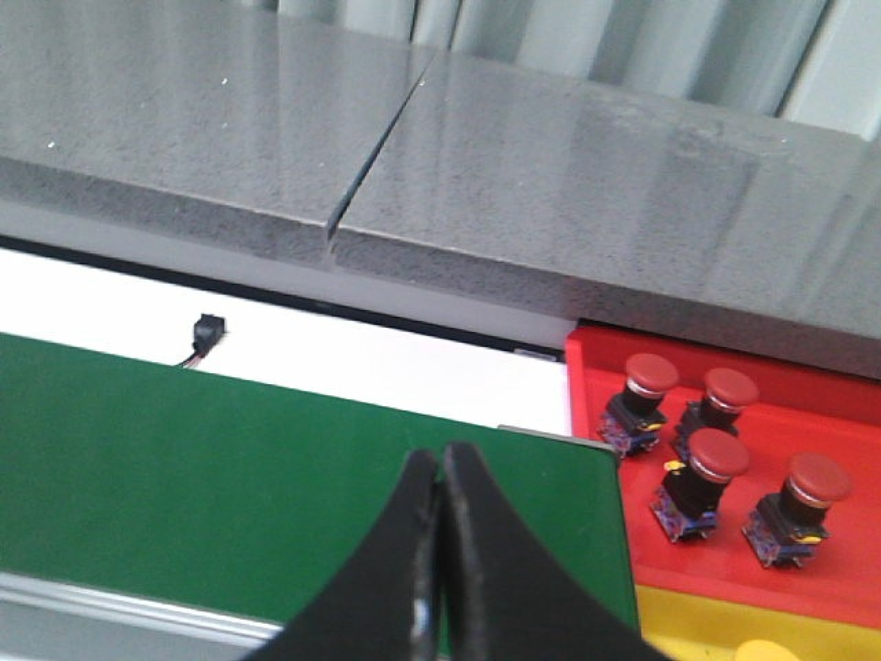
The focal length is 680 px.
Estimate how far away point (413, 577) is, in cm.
7.4
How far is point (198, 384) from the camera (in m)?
0.412
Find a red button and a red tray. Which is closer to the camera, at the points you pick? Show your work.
Red button: at (653, 372), depth ≈ 48.2 cm
Red tray: at (812, 409), depth ≈ 59.4 cm
Depths: 48.2 < 59.4
Closer to the camera: red button
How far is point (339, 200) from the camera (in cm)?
58.4
